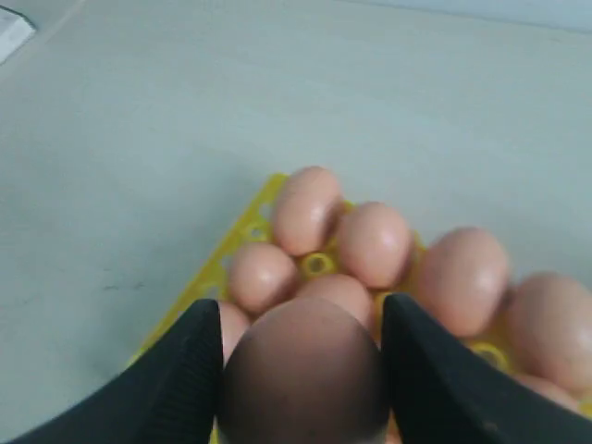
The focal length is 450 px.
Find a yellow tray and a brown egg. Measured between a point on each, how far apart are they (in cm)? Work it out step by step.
Yellow tray: pixel (252, 227), depth ≈ 29.1 cm
Brown egg: pixel (375, 240), depth ≈ 23.3 cm
Offset across the image ≈ 6.9 cm
Depth offset = 29.1 − 23.3 = 5.8 cm
Total distance = √(offset across the image² + depth offset²) = √(6.9² + 5.8²) = 9.0 cm
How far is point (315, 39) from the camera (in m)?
0.438
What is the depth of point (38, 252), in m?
0.401
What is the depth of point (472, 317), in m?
0.215
